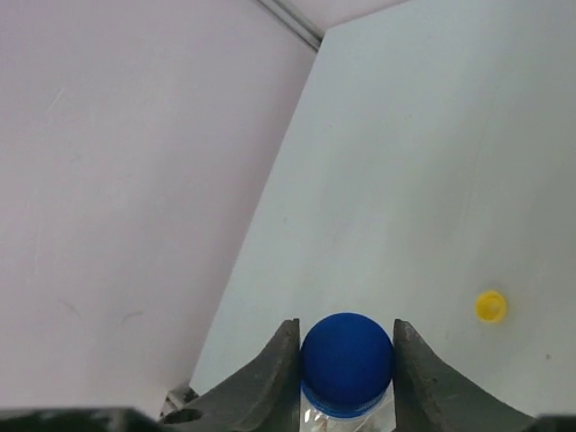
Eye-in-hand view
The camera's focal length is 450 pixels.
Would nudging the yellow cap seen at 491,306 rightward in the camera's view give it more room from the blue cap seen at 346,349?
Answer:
yes
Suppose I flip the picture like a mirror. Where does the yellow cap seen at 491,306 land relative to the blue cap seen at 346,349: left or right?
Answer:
left
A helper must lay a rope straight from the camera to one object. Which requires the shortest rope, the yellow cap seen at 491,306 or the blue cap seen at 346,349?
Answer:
the blue cap
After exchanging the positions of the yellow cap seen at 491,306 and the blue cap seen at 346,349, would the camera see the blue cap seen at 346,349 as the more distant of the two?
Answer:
yes
